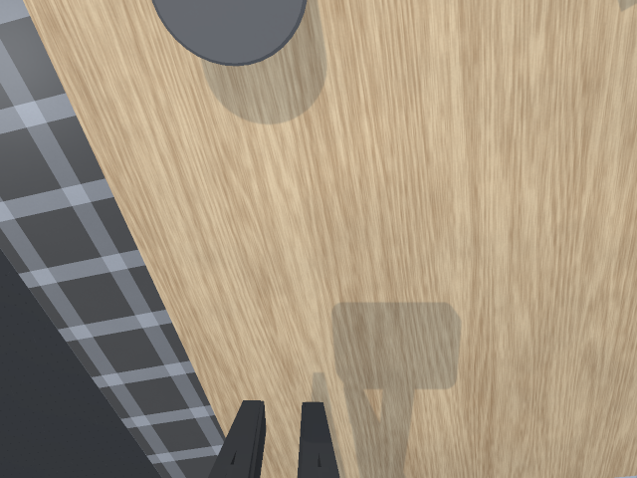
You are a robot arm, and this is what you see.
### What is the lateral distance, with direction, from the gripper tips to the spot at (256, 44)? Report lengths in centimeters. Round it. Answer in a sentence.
Seen from the wrist camera, the spot at (256, 44) is offset from the fingertips by 1 cm to the left.

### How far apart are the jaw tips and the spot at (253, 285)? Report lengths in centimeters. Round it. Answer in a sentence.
The separation between the fingertips and the spot at (253, 285) measures 10 cm.

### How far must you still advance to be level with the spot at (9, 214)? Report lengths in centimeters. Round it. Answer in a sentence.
The approach depth from the fingertips to the spot at (9, 214) is about 9 cm.

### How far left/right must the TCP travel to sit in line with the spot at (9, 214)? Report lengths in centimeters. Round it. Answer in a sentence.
Laterally, the spot at (9, 214) lies away from the gripper tips by 12 cm to the left.

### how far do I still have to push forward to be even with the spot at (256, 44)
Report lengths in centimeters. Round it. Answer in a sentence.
The axial distance from the jaws to the spot at (256, 44) is 6 cm.

